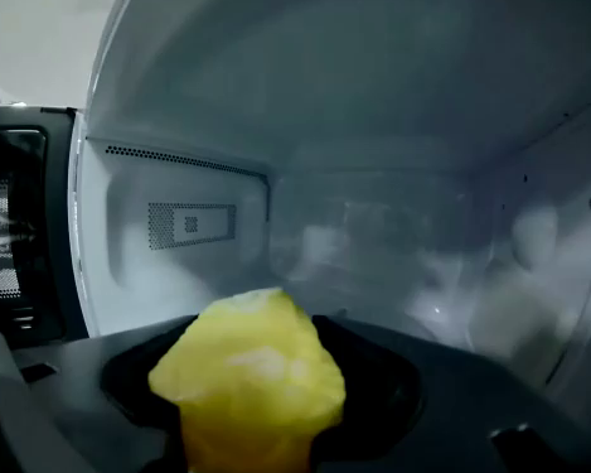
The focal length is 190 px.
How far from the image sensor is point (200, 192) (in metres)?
0.210

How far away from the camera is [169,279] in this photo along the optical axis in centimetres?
18.3

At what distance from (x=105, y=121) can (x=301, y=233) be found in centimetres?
27.3

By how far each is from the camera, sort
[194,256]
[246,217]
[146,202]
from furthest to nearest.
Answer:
[246,217], [194,256], [146,202]

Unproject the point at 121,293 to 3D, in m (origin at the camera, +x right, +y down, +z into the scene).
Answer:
(-0.158, 0.058, 0.131)

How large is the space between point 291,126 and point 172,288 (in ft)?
0.691

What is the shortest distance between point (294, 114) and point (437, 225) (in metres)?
0.194

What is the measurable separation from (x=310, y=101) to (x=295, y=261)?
0.229m

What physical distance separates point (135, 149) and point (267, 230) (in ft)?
0.738

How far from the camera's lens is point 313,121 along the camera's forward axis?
0.152m

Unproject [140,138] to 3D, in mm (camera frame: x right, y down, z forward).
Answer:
(-131, -84, 117)

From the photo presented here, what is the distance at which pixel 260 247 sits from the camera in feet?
1.017

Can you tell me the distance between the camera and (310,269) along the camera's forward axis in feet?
0.956

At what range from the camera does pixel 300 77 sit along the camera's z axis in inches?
3.80

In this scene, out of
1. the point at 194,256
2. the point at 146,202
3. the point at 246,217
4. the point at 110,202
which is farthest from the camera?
the point at 246,217

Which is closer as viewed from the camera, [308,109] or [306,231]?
[308,109]

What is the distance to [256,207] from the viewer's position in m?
0.291

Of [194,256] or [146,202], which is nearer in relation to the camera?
[146,202]

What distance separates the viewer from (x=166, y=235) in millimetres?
186

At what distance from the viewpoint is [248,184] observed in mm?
267

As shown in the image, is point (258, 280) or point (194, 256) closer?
point (194, 256)

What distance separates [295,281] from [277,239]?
0.075m

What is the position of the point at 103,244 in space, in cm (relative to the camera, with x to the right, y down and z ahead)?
(-16.0, 1.0, 11.4)
